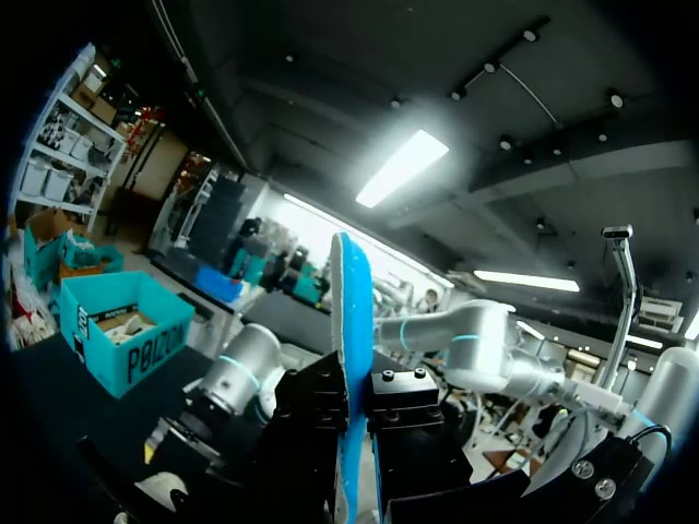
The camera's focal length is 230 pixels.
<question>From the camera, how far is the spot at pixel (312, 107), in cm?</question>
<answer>Approximately 230.0 cm.</answer>
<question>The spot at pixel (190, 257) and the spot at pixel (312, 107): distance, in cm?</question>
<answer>Approximately 219.2 cm.</answer>
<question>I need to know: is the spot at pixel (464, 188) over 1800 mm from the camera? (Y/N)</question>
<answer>Y.</answer>
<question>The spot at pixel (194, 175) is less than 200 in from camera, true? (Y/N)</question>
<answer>Y.</answer>
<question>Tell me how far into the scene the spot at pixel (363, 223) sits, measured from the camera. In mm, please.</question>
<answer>Approximately 4509 mm.</answer>
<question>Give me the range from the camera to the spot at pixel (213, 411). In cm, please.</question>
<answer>Approximately 28.0 cm.</answer>
